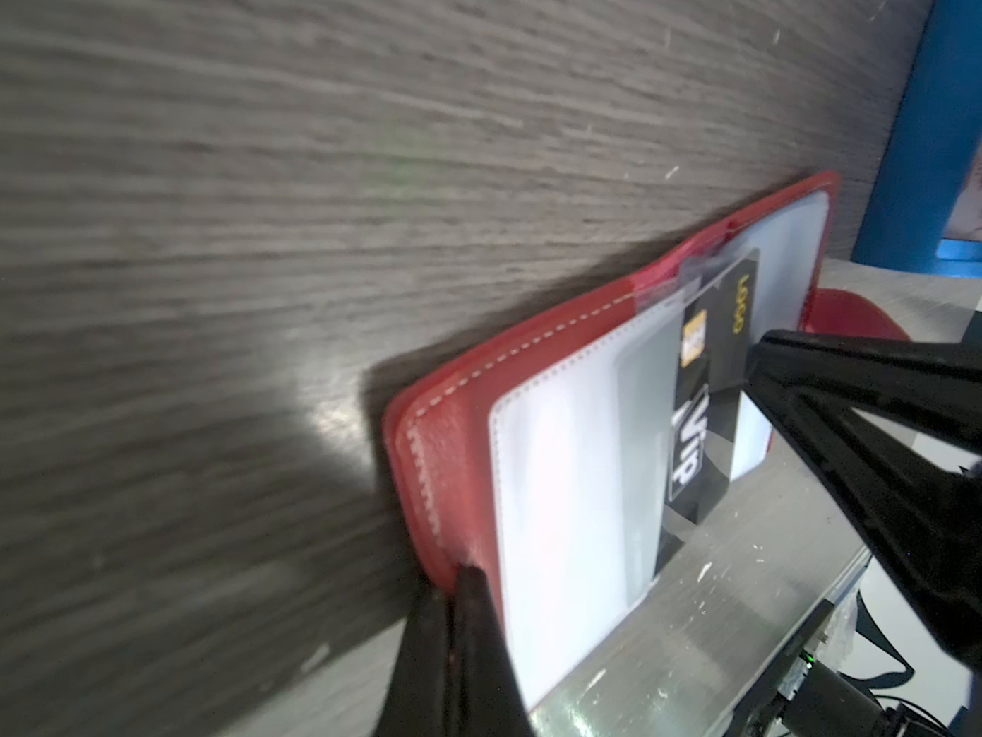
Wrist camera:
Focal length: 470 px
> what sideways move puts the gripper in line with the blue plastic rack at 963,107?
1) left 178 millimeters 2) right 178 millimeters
2
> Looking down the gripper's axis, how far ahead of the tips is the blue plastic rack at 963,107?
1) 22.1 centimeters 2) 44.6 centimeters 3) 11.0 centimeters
3
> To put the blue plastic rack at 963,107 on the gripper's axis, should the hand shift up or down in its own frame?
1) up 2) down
1
